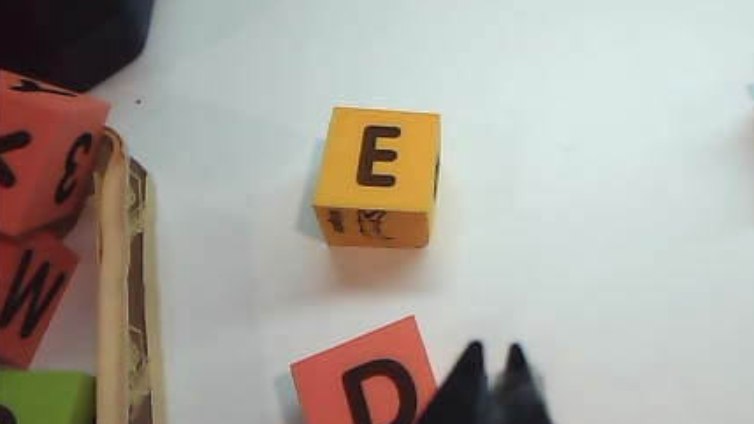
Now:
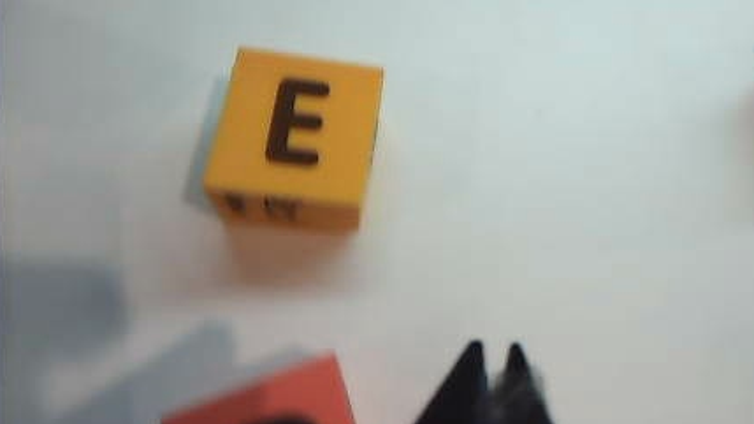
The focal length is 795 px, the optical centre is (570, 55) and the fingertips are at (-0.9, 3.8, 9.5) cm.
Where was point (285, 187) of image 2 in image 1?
[372, 202]
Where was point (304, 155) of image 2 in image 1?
[385, 179]
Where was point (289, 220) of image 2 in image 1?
[375, 235]
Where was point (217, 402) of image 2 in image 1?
[330, 350]
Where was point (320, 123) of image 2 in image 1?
[395, 155]
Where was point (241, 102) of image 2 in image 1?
[337, 145]
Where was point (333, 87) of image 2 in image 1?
[403, 129]
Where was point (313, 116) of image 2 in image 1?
[390, 151]
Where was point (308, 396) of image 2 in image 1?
[396, 345]
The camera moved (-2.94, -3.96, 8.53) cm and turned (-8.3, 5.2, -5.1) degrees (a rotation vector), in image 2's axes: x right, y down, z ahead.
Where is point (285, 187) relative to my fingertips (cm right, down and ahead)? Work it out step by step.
Same point in image 1: (372, 202)
Lens distortion: small
Without the rotation = (372, 202) rotated by (8.3, -5.2, 5.1) degrees = (289, 66)
Parallax in y = 66 − 187 = -121 px
Pixels from centre = 66 − 55 = 11 px
Depth = (focal length × move down − pixels from centre × move ahead) ÷ parallax = (795 × (-3.96) − 11 × 8.53) ÷ (-121) = (-3148.2 − 93.83) ÷ (-121) = -3242.03 ÷ (-121) = 26.8 cm
Right of the camera = (x − centre x) × depth ÷ focal length = (285 − 570) × 26.8 ÷ 795 = -9.6 cm
Down from the camera = (y − centre y) × depth ÷ focal length = (187 − 55) × 26.8 ÷ 795 = 4.4 cm
From the fingertips = (right, down, depth) − fingertips = (-9.6, 4.4, 26.8) − (-0.9, 3.8, 9.5) = (-8.7, 0.6, 17.3) cm
If I closed now, would that point be between the fingertips? no
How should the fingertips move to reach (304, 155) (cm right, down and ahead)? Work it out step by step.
Same point in image 1: (385, 179)
Lens distortion: small
Without the rotation = (385, 179) rotated by (8.3, -5.2, 5.1) degrees = (304, 44)
Parallax in y = 44 − 155 = -111 px
Pixels from centre = 44 − 55 = -11 px
Depth = (focal length × move down − pixels from centre × move ahead) ÷ parallax = (795 × (-3.96) − (-11) × 8.53) ÷ (-111) = (-3148.2 − (-93.83)) ÷ (-111) = -3054.37 ÷ (-111) = 27.5 cm
Right of the camera = (x − centre x) × depth ÷ focal length = (304 − 570) × 27.5 ÷ 795 = -9.2 cm
Down from the camera = (y − centre y) × depth ÷ focal length = (155 − 55) × 27.5 ÷ 795 = 3.5 cm
From the fingertips = (right, down, depth) − fingertips = (-9.2, 3.5, 27.5) − (-0.9, 3.8, 9.5) = (-8.3, -0.3, 18.0) cm
If I closed now, would that point be between the fingertips? no
